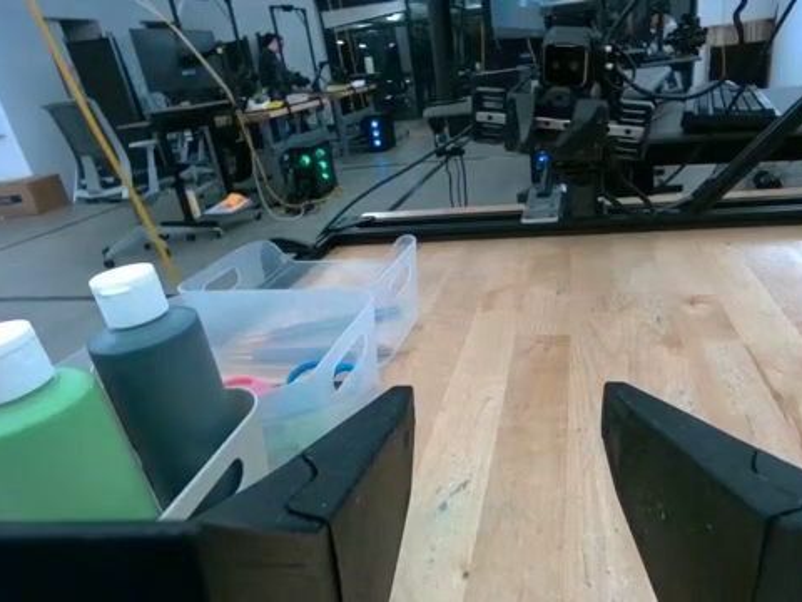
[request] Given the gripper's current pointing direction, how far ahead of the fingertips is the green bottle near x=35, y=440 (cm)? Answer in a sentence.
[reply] Counting only the direction the gripper points, the green bottle near x=35, y=440 is ahead of the jaw tips by 6.7 cm.
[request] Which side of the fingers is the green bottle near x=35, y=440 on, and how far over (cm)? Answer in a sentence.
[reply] With respect to the gripper tips, the lateral displacement of the green bottle near x=35, y=440 is 16.0 cm to the left.
